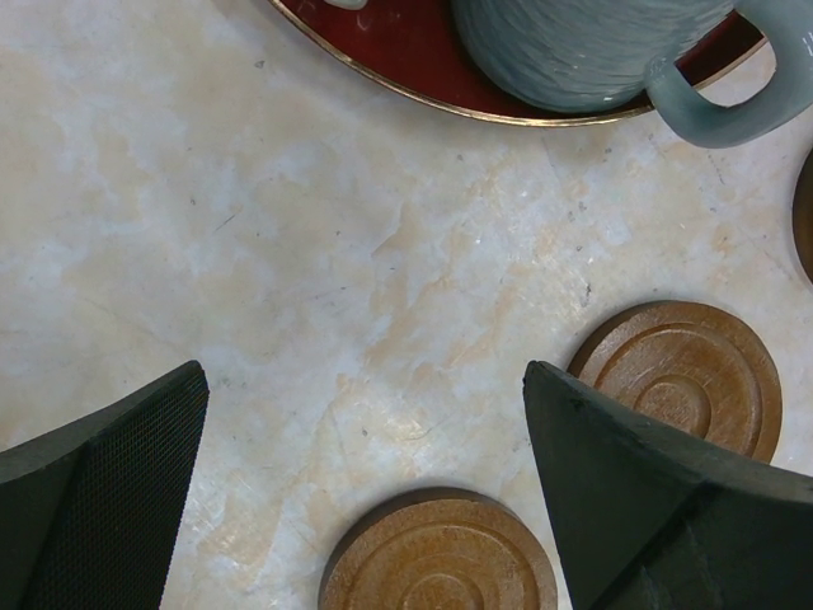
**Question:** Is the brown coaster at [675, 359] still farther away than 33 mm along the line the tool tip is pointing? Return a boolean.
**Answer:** true

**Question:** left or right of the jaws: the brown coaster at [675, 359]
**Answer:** right

